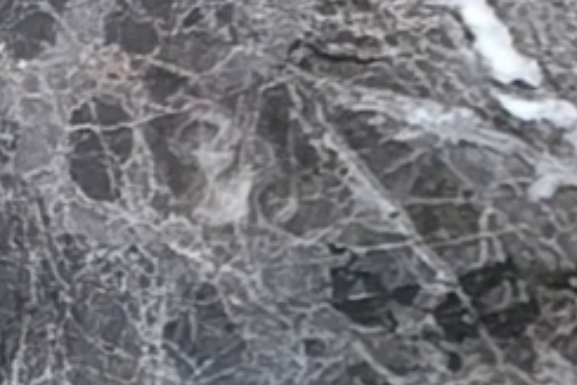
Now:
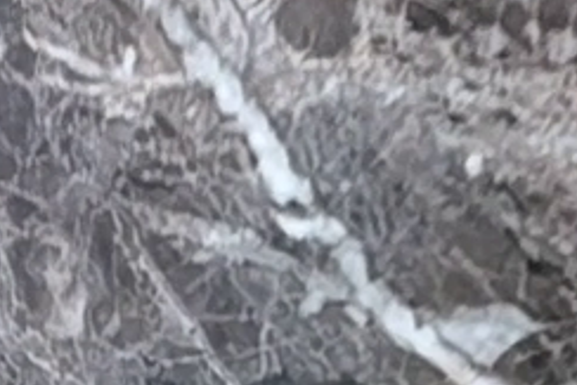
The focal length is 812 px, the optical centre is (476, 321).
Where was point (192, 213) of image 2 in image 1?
[393, 89]
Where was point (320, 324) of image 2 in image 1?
[552, 210]
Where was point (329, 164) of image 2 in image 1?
[560, 46]
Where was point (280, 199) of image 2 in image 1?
[503, 78]
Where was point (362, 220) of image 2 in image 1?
out of view
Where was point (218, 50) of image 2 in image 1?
out of view
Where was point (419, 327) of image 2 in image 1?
out of view
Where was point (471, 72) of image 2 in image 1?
out of view
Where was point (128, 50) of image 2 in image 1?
out of view
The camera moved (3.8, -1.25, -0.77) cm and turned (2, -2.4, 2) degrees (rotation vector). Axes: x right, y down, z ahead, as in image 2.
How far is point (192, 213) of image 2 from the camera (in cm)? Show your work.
In image 1: (393, 89)
Lens distortion: too large to triangulate
Depth ≈ 12.7 cm
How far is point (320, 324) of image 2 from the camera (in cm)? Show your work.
In image 1: (552, 210)
Lens distortion: small
Corrected for the turn = (552, 210) rotated by (-2, 2.4, -2) degrees = (583, 235)
Shift in x = 583 - 320 = 263 px
Pixels from centre = 583 - 476 = 107 px
Depth = (focal length * move right - pixels from centre * move ahead) / shift = (812 * 3.8 - 107 * (-0.77)) / 263 = (3085.6 - (-82.39)) / 263 = 3167.99 / 263 = 12.0 cm
